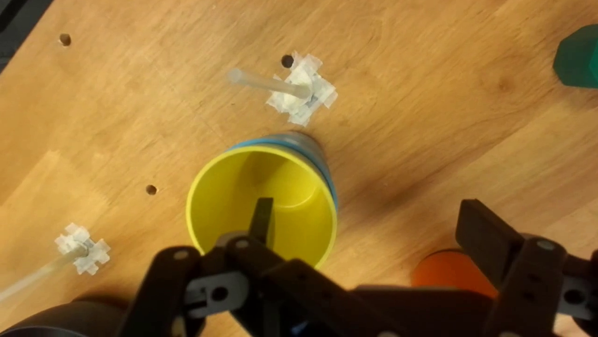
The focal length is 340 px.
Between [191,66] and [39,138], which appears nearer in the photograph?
[191,66]

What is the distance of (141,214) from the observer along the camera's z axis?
303mm

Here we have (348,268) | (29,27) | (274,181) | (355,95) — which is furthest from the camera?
(29,27)

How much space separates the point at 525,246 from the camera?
0.114 meters

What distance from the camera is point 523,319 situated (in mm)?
74

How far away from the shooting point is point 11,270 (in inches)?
13.47

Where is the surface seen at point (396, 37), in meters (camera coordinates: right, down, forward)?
(0.066, -0.092, 0.236)

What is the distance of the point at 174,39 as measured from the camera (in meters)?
0.255

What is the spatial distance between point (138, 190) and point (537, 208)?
12.59 inches

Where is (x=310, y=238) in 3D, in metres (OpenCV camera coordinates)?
(0.007, 0.043, 0.216)

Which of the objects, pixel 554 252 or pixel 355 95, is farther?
pixel 355 95

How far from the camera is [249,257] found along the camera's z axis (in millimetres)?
108

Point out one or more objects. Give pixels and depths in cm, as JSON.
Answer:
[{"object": "smooth yellow cup", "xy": [299, 199], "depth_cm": 27.2}]

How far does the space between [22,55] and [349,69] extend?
0.853 ft

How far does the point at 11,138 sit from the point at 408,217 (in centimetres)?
34.3

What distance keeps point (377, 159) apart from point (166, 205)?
183 millimetres

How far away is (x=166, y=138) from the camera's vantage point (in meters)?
0.279

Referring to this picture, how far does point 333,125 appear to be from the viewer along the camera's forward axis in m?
0.259
